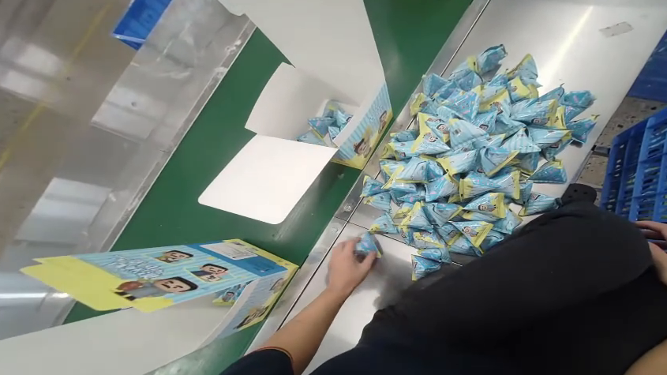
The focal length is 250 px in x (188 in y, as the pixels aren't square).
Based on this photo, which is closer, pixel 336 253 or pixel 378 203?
pixel 336 253

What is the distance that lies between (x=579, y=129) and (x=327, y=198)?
58.8 centimetres

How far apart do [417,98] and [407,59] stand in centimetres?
47.3

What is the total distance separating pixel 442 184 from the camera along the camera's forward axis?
424mm

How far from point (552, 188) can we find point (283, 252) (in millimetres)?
680

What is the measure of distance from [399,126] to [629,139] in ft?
2.005

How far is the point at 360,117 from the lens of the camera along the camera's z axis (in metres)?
0.502

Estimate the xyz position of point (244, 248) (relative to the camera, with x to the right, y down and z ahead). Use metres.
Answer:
(-0.215, 0.201, 0.641)

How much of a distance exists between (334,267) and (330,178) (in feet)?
0.986

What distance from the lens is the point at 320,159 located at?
494 millimetres

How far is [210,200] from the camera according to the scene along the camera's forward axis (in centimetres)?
51.4

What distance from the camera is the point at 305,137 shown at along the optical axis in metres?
0.669

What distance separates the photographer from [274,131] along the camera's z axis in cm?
58.9

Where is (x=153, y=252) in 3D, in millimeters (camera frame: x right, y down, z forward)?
(-318, 159, 502)

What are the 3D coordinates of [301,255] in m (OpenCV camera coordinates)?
(-0.084, 0.233, 0.647)

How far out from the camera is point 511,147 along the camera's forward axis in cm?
41.6

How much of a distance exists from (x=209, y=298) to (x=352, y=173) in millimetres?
536

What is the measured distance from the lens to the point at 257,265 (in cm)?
55.2

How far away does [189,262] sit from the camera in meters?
0.489
